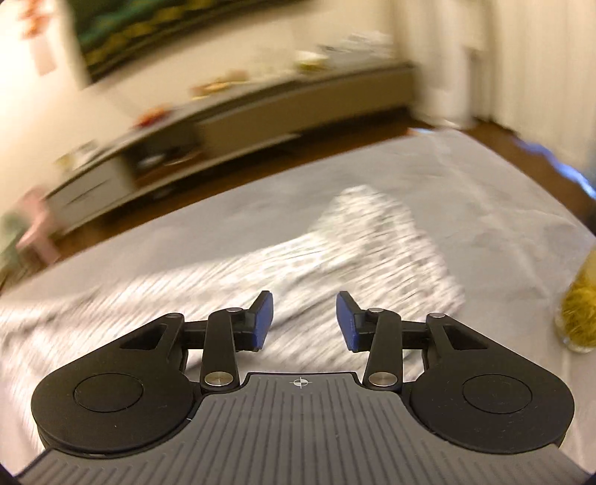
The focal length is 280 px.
(1) What is the depth value of the garment located at (x=335, y=254)?
Solution: 0.277 m
(2) Order the counter located at (x=502, y=208) and the spot at pixel (x=195, y=81) by distance to the camera: which is closest?
Solution: the counter located at (x=502, y=208)
(3) does the camera sit more than 2 m from the spot at pixel (x=368, y=86)
True or false?
Solution: false
